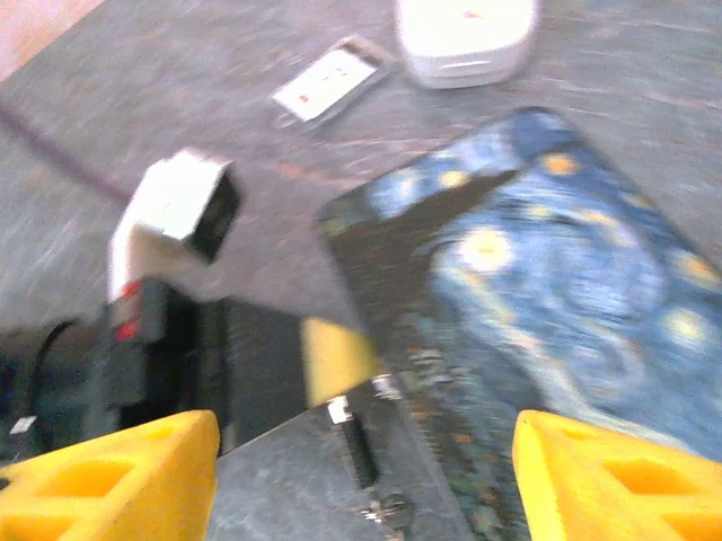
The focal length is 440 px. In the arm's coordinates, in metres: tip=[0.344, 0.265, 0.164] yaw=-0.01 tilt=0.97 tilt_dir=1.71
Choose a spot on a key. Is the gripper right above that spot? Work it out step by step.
Key: at (389, 519)
Going straight down, the gripper lands at: (427, 475)
Error right in the image ≈ -0.020 m
Error up in the image ≈ -0.019 m
Image right, in the arm's axes = (cos(yaw), sin(yaw)) = (cos(-0.01), sin(-0.01)) = (1.000, -0.010)
Image up, in the arm's axes = (-sin(yaw), cos(yaw)) = (0.010, 1.000)
Move = error right × image right + error up × image up = -0.020 × (1.000, -0.010) + (-0.019) × (0.010, 1.000) = (-0.020, -0.019) m
Target = tip + move = (0.344, 0.265) + (-0.020, -0.019) = (0.324, 0.246) m
Distance to move = √((-0.020)² + (-0.019)²) = 0.028 m
Lined up (within 0.02 m)? 0.028 ≥ 0.02, so no
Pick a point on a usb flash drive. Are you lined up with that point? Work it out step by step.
Usb flash drive: at (361, 449)
Going straight down, the gripper lands at: (427, 475)
Error right in the image ≈ -0.023 m
Error up in the image ≈ 0.008 m
Image right, in the arm's axes = (cos(yaw), sin(yaw)) = (cos(-0.01), sin(-0.01)) = (1.000, -0.010)
Image up, in the arm's axes = (-sin(yaw), cos(yaw)) = (0.010, 1.000)
Move = error right × image right + error up × image up = -0.023 × (1.000, -0.010) + 0.008 × (0.010, 1.000) = (-0.023, 0.008) m
Target = tip + move = (0.344, 0.265) + (-0.023, 0.008) = (0.321, 0.273) m
Distance to move = √((-0.023)² + 0.008²) = 0.024 m
Lined up (within 0.02 m)? 0.024 ≥ 0.02, so no
